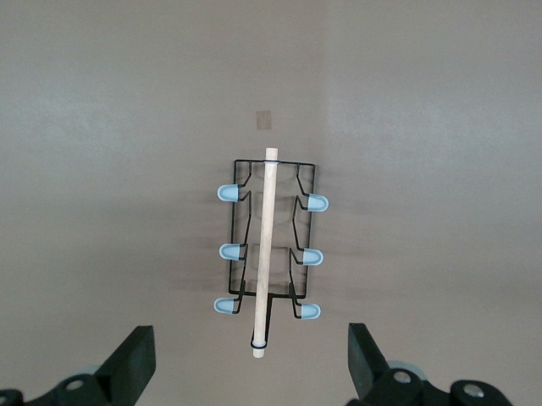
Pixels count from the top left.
How far into the scene is point column 461, row 161, counting from the camera, in mm? A rough figure will do. Answer in a sentence.
It's 524 mm away.
Say how far point column 278, row 87 is from point column 517, row 375. In mm, please. A rough figure will do. Tell me briefly.
About 635 mm apart.
Give me the direct distance from point column 372, row 207 to point column 478, row 243. In mm, please. A rough figure will do. Answer in a sentence.
The distance is about 187 mm.
Camera-to-point column 372, row 207 range, in mm? A rough figure will do. Answer in a sentence.
The camera is 538 mm from point column 372, row 207.
Checking: how far is point column 190, row 316 from my camera right now, in mm? A rough figure will do. Tell me briefly.
About 572 mm.
Given 300 mm, is point column 286, row 381 nearer the camera than that?
no
Is point column 278, row 87 at less than 400 mm from the camera?
no
